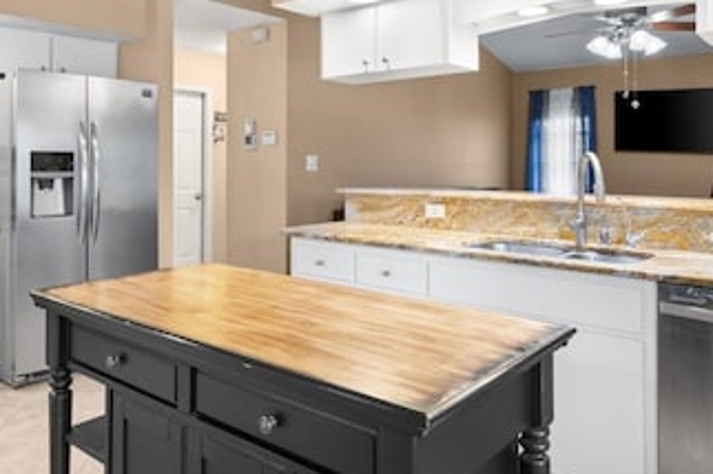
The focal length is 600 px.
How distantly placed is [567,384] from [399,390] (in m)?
1.68

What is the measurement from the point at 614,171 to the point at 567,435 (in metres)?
5.35

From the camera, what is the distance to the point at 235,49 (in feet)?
14.3

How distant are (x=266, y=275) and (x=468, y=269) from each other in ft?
3.71

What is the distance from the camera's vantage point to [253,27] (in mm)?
4232

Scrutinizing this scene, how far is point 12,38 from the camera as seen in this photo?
3.58 metres

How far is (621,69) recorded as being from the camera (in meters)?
7.00

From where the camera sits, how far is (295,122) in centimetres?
404

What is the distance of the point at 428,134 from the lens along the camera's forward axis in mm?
5464

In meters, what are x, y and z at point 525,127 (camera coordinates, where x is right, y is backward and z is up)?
(2.07, -7.65, 1.40)

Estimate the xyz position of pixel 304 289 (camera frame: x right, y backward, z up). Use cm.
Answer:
(-16, -179, -14)

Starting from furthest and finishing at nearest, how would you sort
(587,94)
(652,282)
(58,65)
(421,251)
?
(587,94) > (58,65) > (421,251) > (652,282)

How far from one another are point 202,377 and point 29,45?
3366 millimetres

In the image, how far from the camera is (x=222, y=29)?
4.73 metres

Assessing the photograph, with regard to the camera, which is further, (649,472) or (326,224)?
(326,224)

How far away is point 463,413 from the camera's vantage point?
1.16 meters

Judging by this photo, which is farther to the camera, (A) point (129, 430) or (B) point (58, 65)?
(B) point (58, 65)

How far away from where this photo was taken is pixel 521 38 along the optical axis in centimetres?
637

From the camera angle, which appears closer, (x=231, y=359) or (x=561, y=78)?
(x=231, y=359)

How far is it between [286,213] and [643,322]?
2.31 m

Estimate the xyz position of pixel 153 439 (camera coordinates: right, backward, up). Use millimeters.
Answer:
(-484, -1453, -468)

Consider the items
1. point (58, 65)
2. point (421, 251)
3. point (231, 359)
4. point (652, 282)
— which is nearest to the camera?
point (231, 359)

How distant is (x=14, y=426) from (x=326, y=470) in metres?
2.54
